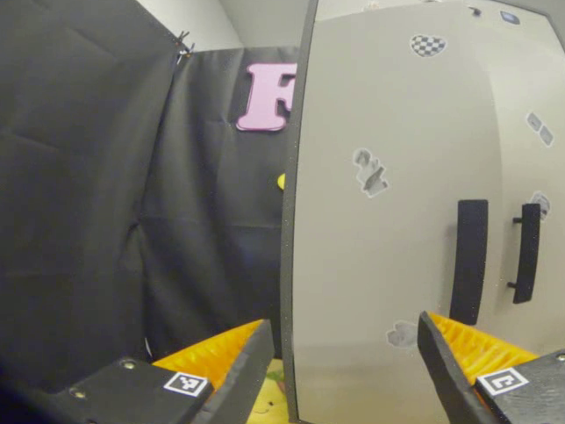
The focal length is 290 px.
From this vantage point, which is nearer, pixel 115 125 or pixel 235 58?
pixel 115 125

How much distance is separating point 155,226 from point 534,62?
1.180 meters

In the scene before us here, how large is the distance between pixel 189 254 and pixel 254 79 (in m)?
0.777

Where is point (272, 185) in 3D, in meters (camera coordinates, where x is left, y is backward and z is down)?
(0.035, -0.936, -0.099)

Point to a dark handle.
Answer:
[471, 260]

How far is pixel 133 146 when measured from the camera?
2.944ft

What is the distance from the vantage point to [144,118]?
926 millimetres

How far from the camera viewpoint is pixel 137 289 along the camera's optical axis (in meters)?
0.881

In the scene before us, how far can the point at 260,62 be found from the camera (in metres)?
1.004

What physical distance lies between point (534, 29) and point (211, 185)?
41.88 inches

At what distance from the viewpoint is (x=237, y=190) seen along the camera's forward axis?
3.102 feet

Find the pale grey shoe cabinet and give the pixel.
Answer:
(389, 229)

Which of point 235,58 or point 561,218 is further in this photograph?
point 235,58

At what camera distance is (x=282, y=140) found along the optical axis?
95.0 cm

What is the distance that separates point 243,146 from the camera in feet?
3.160

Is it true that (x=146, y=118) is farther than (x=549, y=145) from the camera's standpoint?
Yes

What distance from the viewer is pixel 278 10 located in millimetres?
1804

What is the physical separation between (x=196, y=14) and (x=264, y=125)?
1.447 m

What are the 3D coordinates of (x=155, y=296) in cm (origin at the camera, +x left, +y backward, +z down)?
(47.9, -92.5, 35.9)
